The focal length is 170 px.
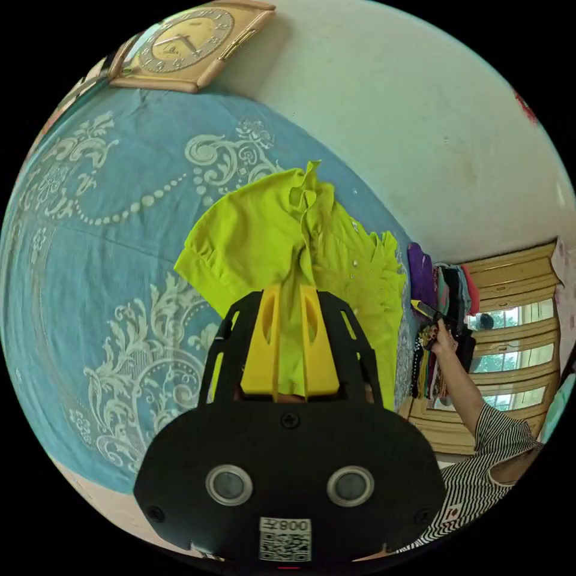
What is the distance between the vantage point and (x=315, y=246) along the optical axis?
369 mm

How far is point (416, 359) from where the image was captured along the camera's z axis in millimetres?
803

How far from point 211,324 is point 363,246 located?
1.650 ft

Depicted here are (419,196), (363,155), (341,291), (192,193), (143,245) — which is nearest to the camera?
(143,245)

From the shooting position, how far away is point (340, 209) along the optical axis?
471 mm

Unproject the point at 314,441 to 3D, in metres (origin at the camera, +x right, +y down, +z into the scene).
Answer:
(0.008, 0.047, 0.041)

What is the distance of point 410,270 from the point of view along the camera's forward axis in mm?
847

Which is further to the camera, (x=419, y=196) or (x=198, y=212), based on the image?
(x=419, y=196)

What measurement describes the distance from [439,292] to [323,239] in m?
1.190

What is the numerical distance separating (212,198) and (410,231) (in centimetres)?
124.0

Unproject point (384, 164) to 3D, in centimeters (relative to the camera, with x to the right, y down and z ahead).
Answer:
(42.6, -57.4, 54.8)

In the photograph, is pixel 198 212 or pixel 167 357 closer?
pixel 167 357

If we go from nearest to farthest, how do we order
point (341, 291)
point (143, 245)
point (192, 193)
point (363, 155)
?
point (143, 245) < point (192, 193) < point (341, 291) < point (363, 155)

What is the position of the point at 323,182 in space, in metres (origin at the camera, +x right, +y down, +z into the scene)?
(0.098, -0.322, 0.428)

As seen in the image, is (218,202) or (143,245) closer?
(143,245)

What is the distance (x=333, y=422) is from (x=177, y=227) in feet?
1.004

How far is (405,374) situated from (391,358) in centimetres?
28.1

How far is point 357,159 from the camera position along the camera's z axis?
56.1 centimetres

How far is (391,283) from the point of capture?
0.594 metres

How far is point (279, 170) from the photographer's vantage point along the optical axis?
1.206 ft

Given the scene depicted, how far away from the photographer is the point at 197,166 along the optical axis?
0.247 metres

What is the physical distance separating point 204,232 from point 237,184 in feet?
0.470

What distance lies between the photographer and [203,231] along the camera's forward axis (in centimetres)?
23.7
